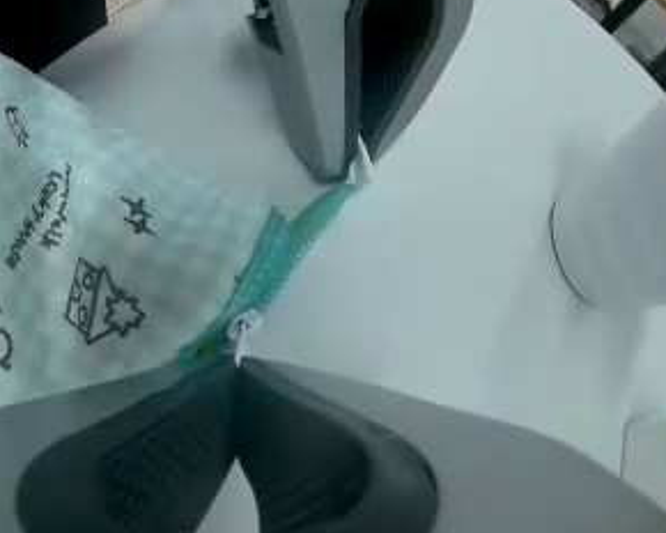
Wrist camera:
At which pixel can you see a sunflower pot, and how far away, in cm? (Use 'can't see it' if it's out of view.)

can't see it

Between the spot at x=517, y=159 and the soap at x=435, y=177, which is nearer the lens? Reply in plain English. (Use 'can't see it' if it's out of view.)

can't see it

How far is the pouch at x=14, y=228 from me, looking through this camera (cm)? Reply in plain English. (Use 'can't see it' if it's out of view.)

That's 7.5 cm.

